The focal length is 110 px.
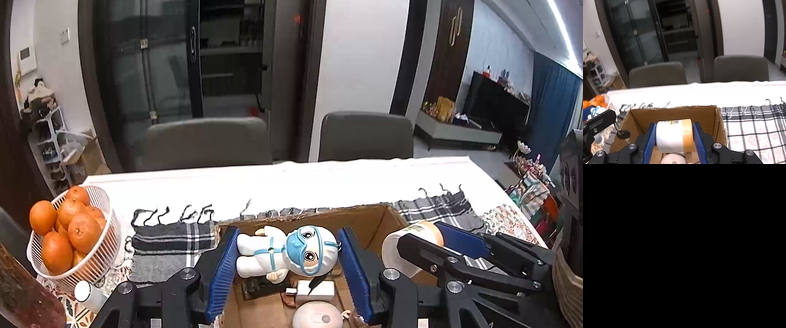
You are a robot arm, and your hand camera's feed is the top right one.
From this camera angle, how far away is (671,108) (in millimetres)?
255

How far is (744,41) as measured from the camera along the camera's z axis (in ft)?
3.81

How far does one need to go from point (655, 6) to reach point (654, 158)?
1.46 meters

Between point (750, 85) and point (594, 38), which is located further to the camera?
point (594, 38)

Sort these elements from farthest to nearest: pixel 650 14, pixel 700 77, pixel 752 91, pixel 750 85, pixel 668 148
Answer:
pixel 700 77 > pixel 650 14 > pixel 750 85 > pixel 752 91 > pixel 668 148

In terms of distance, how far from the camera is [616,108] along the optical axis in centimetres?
51.5

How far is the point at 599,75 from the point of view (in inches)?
55.18

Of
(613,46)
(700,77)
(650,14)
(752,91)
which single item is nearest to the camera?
(752,91)

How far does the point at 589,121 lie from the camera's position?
0.08 meters

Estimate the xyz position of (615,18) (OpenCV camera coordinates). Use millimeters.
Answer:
(-943, -970, 1187)

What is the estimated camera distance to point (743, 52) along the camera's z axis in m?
1.24

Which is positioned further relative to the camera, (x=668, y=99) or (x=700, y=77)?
(x=700, y=77)

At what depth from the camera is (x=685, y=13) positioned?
2.86 m

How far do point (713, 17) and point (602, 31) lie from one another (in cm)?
151.8

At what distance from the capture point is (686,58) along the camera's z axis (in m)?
2.93

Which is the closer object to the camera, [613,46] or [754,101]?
[754,101]

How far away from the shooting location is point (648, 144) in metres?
0.07

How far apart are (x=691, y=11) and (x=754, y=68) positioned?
113.9cm

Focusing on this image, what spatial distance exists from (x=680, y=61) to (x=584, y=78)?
2223mm

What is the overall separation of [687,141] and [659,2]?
11.698 feet

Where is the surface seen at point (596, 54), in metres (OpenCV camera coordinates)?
(-1.448, -0.535, 1.389)

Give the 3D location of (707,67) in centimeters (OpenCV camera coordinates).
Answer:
(34.7, -22.8, 166.9)

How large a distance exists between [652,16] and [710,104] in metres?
1.28
